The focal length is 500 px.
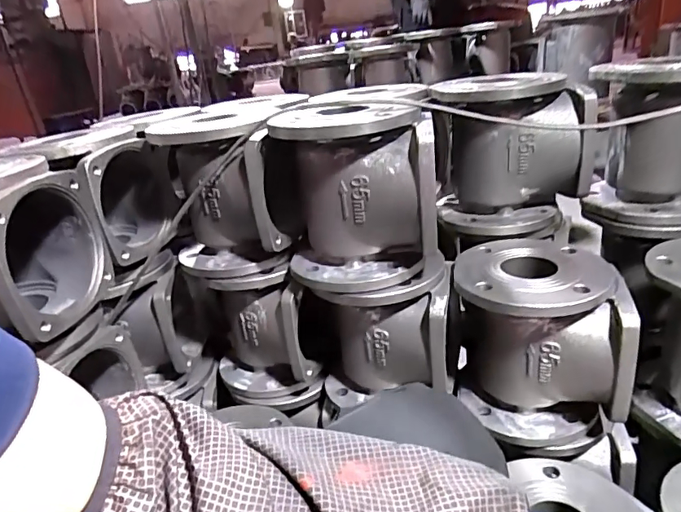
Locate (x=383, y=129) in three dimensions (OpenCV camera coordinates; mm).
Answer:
(44, -130, 518)

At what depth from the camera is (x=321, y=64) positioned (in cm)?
131.4

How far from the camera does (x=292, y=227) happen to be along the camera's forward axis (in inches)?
27.66

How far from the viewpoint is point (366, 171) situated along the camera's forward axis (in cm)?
54.6

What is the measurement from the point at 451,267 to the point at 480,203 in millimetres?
112

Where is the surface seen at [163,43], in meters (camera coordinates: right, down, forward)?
(-0.744, -0.891, 2.112)

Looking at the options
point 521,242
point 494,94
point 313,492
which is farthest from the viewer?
point 521,242

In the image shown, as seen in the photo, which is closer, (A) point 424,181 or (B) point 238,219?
(A) point 424,181

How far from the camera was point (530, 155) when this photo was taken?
65.9 cm

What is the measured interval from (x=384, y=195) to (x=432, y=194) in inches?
2.06

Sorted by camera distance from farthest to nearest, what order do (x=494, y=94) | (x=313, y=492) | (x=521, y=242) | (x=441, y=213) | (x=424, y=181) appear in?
1. (x=441, y=213)
2. (x=521, y=242)
3. (x=494, y=94)
4. (x=424, y=181)
5. (x=313, y=492)

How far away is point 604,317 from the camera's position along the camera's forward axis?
22.31 inches

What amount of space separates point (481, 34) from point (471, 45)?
56 millimetres

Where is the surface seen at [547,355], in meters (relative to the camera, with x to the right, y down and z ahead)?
(0.236, 0.113, 0.572)

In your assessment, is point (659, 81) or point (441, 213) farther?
point (441, 213)

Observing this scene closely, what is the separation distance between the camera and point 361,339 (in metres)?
0.646

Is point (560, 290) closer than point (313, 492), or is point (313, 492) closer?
point (313, 492)

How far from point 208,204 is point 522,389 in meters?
0.454

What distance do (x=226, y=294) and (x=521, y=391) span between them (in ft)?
1.618

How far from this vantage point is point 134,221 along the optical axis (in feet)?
2.556

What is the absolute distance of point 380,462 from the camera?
262 millimetres

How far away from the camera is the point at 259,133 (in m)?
0.585

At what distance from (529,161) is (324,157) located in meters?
0.287
